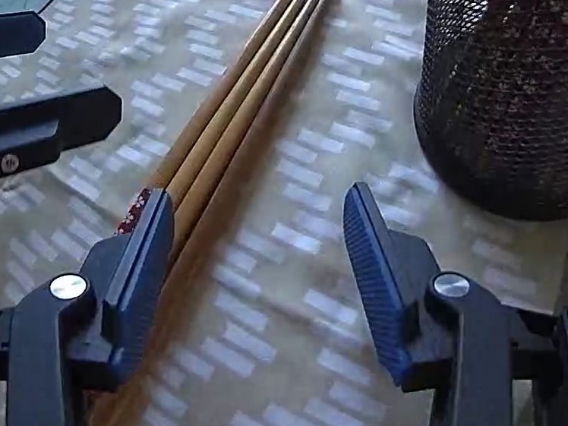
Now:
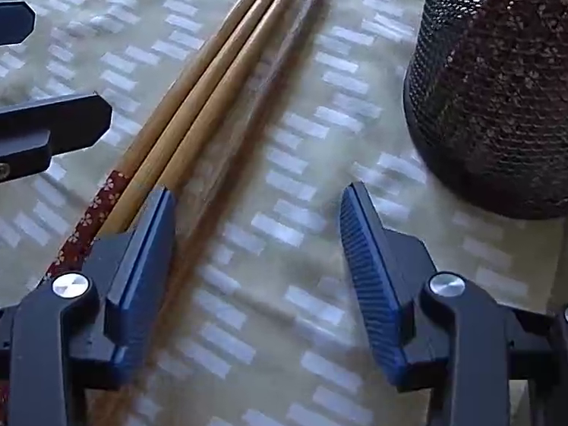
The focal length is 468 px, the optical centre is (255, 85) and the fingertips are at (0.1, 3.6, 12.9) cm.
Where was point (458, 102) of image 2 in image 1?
[463, 112]
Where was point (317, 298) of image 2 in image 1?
[332, 300]
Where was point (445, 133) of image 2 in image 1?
[453, 142]
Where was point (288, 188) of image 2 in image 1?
[305, 199]
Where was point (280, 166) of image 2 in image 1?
[297, 180]
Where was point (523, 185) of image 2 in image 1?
[528, 188]
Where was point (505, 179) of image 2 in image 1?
[510, 183]
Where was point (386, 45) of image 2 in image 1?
[397, 63]
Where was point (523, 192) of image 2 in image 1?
[530, 195]
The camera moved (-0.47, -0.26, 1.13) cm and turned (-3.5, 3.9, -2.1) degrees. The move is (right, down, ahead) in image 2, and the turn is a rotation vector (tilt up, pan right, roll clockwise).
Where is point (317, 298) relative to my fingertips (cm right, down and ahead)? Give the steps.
In image 1: (332, 300)
Lens distortion: large, but it has little effect on this depth
Corrected for the turn = (332, 300) rotated by (3.5, -3.9, 2.1) degrees = (291, 267)
Disparity in y = 267 - 298 = -31 px
Pixels from centre = 267 - 85 = 182 px
Depth = (focal length * move down - pixels from centre * move ahead) / disparity = (468 * (-0.26) - 182 * 1.13) / (-31) = (-121.68 - 205.66) / (-31) = -327.34 / (-31) = 10.6 cm
Right of the camera ~ 1.5 cm
Down from the camera ~ 5.2 cm
From the fingertips = (right, down, depth) - fingertips = (1.5, 5.2, 10.6) - (0.1, 3.6, 12.9) = (1.4, 1.6, -2.3) cm
Between the fingers? maybe
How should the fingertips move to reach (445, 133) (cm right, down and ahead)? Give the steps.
In image 1: (453, 142)
Lens distortion: large, but it has little effect on this depth
Corrected for the turn = (453, 142) rotated by (3.5, -3.9, 2.1) degrees = (414, 118)
Disparity in x = 414 - 445 = -31 px
Pixels from centre = 414 - 255 = 159 px
Depth = (focal length * move right - pixels from centre * move ahead) / disparity = (468 * (-0.47) - 159 * 1.13) / (-31) = (-219.96 - 179.67) / (-31) = -399.63 / (-31) = 12.9 cm
Right of the camera ~ 5.6 cm
Down from the camera ~ 1.4 cm
From the fingertips = (right, down, depth) - fingertips = (5.6, 1.4, 12.9) - (0.1, 3.6, 12.9) = (5.5, -2.2, 0.0) cm
Between the fingers? no
